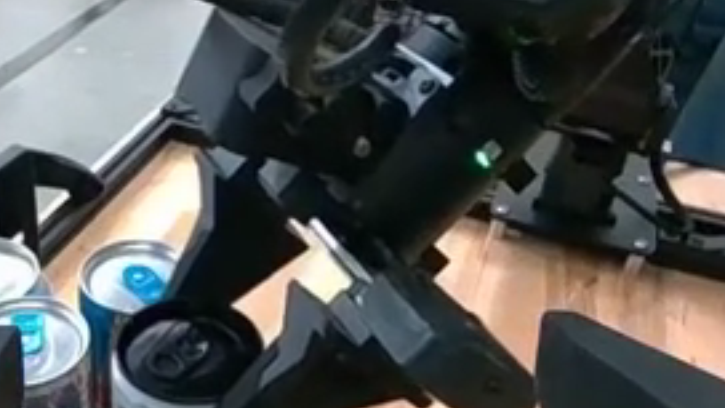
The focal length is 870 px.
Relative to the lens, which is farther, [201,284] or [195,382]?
[201,284]

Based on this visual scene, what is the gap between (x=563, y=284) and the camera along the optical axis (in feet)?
2.341

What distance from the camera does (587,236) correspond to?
2.457 ft

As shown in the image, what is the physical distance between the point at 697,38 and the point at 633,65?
4.703ft

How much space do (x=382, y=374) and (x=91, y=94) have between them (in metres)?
2.609

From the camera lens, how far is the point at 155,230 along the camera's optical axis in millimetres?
695

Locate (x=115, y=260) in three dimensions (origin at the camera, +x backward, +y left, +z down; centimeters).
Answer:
(-37.7, 11.1, 2.5)

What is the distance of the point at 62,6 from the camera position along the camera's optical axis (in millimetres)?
3278

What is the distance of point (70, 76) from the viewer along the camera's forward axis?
2.788 m

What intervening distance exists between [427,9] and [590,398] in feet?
0.533

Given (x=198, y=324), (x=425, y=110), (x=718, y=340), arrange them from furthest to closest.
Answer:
(x=718, y=340)
(x=198, y=324)
(x=425, y=110)

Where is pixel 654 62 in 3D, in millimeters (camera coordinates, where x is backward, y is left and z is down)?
(-666, -200, -100)

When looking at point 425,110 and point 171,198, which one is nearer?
point 425,110

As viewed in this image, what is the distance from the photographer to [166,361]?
30.5cm

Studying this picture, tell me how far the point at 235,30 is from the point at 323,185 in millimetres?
58

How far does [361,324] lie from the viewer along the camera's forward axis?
26.0 cm

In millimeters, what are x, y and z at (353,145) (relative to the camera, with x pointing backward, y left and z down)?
(-273, 4, -18)

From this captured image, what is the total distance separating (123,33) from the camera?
3.120 meters

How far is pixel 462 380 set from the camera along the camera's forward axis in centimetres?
24.0

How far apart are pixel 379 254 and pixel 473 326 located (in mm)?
46

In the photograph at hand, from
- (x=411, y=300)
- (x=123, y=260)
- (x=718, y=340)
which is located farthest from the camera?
(x=718, y=340)

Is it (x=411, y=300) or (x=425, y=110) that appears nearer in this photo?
(x=411, y=300)

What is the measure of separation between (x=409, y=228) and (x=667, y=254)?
0.511m
